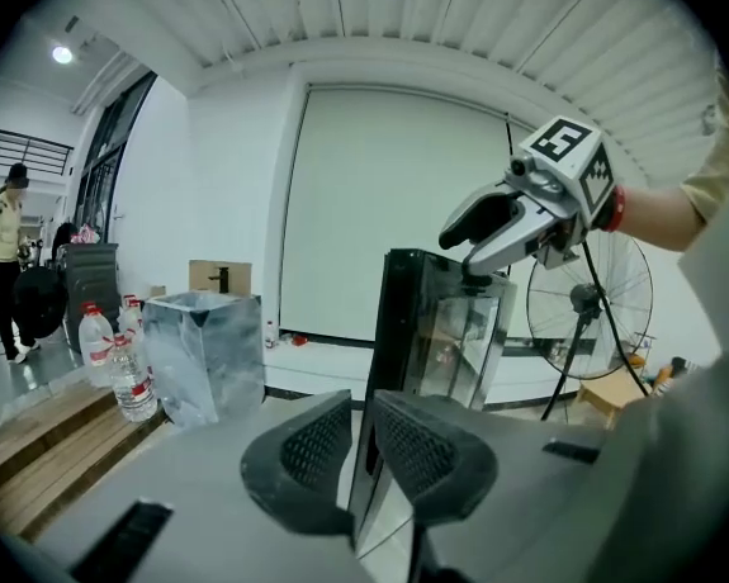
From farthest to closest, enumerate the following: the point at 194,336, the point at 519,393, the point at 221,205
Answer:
the point at 519,393, the point at 221,205, the point at 194,336

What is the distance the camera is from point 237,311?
92.2 cm

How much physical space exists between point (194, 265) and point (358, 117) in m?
1.690

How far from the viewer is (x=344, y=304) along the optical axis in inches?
54.84

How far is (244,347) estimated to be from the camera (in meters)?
0.994

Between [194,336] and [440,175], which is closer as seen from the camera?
[194,336]

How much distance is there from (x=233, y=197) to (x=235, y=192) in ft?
0.123

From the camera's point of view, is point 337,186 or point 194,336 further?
point 337,186

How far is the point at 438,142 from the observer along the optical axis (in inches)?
47.48

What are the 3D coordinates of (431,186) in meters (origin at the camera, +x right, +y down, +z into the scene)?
(0.488, -0.763, 1.259)

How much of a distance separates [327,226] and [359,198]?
11.84 inches

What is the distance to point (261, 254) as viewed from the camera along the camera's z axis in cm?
114.4

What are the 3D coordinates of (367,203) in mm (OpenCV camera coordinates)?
(18, -625, 1290)

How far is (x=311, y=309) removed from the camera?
4.607 feet

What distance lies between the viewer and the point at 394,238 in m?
1.319

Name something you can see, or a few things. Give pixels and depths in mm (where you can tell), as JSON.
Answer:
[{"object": "white wall", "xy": [379, 197], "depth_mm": 1281}, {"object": "brown cardboard box", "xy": [241, 276], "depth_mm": 1155}, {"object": "person", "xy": [6, 241]}]

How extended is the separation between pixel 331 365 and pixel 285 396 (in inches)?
18.27

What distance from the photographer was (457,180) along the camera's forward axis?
1.244 m
